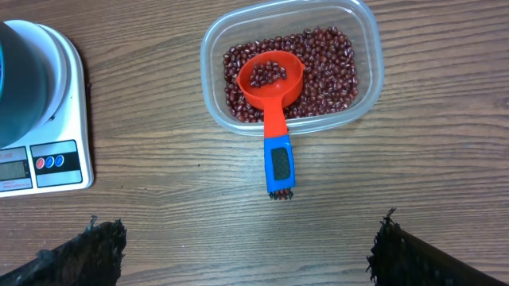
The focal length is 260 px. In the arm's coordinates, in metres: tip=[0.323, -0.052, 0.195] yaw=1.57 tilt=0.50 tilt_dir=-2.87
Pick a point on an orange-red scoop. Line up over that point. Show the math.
Orange-red scoop: pixel (270, 79)
Where the gripper would land: (272, 194)
Error right in the picture ~ -0.007 m
Error up in the picture ~ 0.110 m
Picture right, in the arm's axes = (cos(yaw), sin(yaw)) = (cos(1.57), sin(1.57)) = (0.001, 1.000)
Picture up, in the arm's axes = (-sin(yaw), cos(yaw)) = (-1.000, 0.001)
Move = error right * picture right + error up * picture up = -0.007 * (0.001, 1.000) + 0.110 * (-1.000, 0.001) = (-0.110, -0.007) m
New position = tip + move = (0.323, -0.052) + (-0.110, -0.007) = (0.213, -0.059) m
Length of the move = sqrt((-0.110)**2 + (-0.007)**2) = 0.110 m
Lined up to begin with (within 0.02 m)? 0.110 >= 0.02, so no
